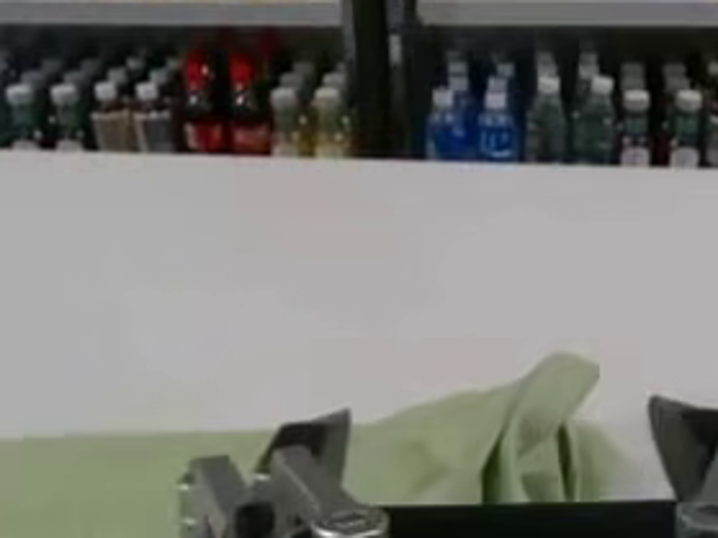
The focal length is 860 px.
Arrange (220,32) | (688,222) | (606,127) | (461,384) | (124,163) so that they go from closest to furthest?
(461,384), (688,222), (124,163), (606,127), (220,32)

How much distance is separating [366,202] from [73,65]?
1182mm

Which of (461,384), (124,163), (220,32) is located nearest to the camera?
(461,384)

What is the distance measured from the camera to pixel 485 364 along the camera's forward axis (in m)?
0.398

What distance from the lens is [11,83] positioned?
1522 millimetres

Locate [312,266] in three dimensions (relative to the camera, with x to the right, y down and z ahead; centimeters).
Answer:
(-2.4, -0.2, 48.2)

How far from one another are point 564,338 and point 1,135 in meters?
1.306

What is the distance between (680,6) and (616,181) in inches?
29.45

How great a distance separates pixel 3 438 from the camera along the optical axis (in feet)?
1.259

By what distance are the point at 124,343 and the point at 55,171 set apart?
0.219 m

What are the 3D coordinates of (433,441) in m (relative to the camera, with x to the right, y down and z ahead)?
(0.030, 0.068, 0.340)

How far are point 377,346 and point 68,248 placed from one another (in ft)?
0.675

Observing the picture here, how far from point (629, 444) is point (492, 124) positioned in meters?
1.014

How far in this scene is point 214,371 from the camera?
0.410 meters

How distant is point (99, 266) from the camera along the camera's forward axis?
1.631ft

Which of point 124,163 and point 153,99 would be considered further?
point 153,99

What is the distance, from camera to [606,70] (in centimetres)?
140.3

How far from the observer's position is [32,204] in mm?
567

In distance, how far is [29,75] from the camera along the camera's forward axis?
150.3cm

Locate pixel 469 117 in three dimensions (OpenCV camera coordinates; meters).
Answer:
(0.178, -0.241, 1.340)

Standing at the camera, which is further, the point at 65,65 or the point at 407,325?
the point at 65,65

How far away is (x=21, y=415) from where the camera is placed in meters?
0.396
